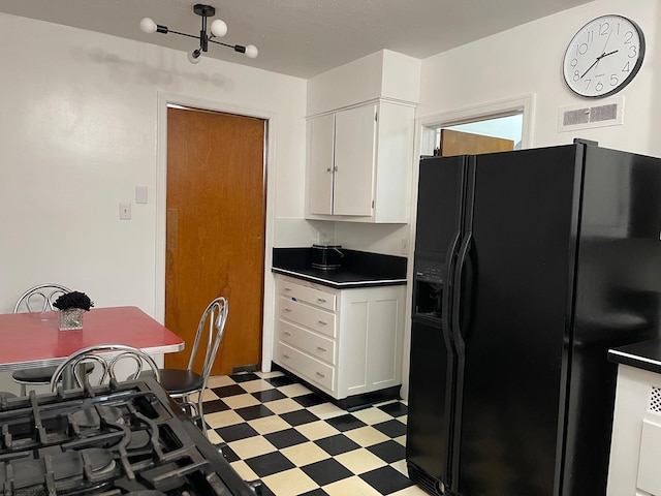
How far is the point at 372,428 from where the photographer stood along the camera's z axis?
3074 mm

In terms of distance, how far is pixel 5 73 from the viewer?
294 cm

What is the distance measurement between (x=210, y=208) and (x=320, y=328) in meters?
1.24

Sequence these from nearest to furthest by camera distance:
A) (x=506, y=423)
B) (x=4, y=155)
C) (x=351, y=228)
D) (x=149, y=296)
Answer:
(x=506, y=423) → (x=4, y=155) → (x=149, y=296) → (x=351, y=228)

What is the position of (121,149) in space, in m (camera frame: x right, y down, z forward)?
(-1.40, -0.66, 3.32)

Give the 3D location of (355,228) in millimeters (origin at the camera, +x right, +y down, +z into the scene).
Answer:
(208, -157, 4074)

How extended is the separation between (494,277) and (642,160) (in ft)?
2.49

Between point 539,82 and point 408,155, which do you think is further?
point 408,155

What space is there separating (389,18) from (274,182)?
1650mm

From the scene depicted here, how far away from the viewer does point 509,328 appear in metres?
2.00

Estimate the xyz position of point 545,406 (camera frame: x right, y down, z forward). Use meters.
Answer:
(0.81, 0.60, 1.86)

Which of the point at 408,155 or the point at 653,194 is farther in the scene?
the point at 408,155

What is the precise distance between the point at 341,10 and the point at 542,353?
79.1 inches

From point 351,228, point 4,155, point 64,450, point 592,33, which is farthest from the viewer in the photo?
point 351,228

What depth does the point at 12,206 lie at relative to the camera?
3.01 metres

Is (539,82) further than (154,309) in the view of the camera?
No

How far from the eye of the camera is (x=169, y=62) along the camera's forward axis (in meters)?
3.46

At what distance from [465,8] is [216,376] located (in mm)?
3094

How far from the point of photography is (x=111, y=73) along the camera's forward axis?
325cm

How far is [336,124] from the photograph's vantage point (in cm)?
374

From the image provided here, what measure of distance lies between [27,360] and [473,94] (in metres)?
2.72

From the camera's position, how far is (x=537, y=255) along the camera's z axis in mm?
1900

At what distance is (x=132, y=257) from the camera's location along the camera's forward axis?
11.2ft
